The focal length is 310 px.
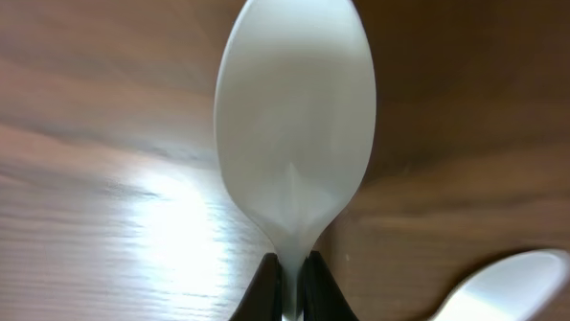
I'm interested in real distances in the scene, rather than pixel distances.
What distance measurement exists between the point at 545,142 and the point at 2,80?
0.218 metres

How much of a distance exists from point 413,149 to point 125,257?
0.442ft

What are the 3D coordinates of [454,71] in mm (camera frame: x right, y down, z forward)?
(66, -35, 121)

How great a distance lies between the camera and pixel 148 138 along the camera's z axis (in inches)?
4.90

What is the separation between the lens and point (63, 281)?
5.60 inches

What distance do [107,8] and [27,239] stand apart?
105 millimetres

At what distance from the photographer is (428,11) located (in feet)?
0.375

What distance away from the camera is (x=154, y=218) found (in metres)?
0.135

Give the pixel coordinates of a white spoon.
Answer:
[294,117]

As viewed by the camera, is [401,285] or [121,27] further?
[401,285]

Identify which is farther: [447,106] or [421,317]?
[421,317]

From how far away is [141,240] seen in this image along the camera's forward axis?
0.451 feet

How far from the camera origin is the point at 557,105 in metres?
0.126

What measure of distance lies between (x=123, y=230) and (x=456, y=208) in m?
0.148

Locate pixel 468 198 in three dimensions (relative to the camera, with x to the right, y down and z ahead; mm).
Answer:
(82, 17, 137)

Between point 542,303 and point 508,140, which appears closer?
point 508,140

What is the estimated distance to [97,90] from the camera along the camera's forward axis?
119 mm

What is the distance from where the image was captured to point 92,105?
120 millimetres
